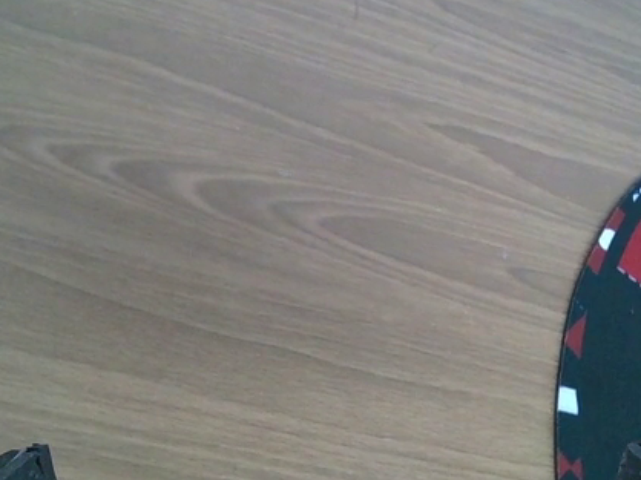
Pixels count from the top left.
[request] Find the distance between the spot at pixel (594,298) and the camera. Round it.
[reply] 30 centimeters
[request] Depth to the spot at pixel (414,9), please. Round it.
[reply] 35 centimeters
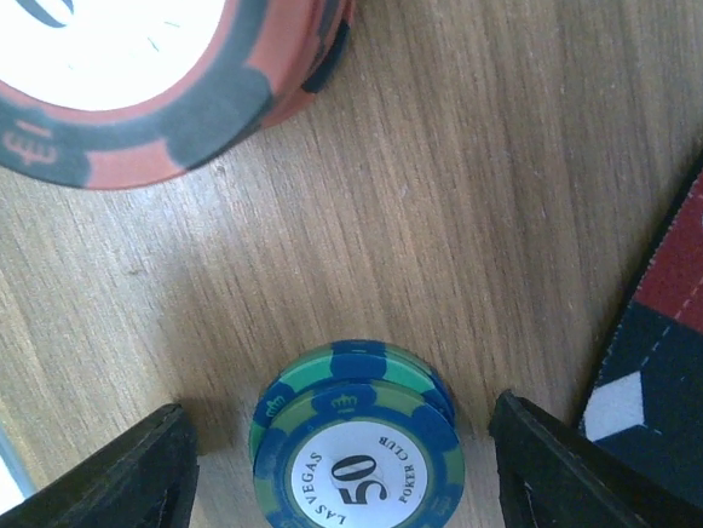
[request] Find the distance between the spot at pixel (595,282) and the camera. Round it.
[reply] 9 centimeters
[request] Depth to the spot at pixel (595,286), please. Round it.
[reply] 9 centimeters
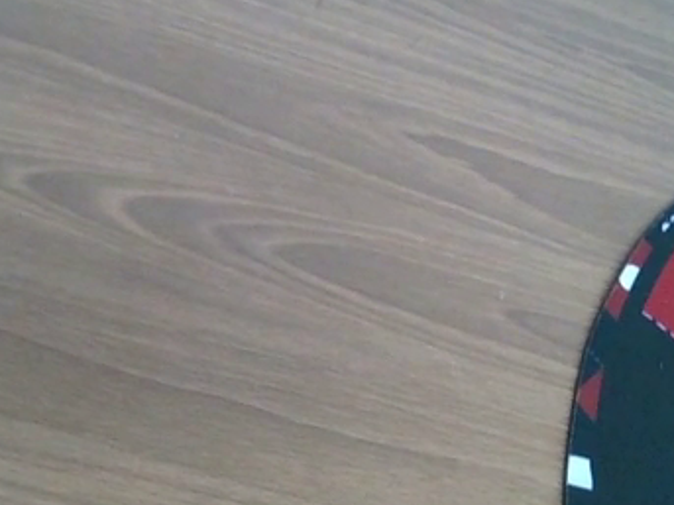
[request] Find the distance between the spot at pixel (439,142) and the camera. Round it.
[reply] 35 centimeters
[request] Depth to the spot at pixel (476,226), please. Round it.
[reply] 33 centimeters
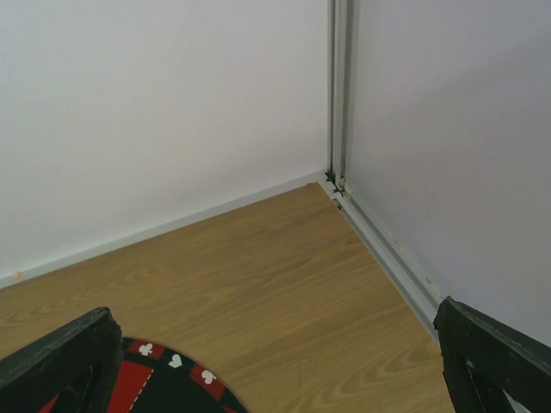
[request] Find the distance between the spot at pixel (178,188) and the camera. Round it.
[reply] 49 centimeters
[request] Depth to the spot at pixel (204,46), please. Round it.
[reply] 37 centimeters
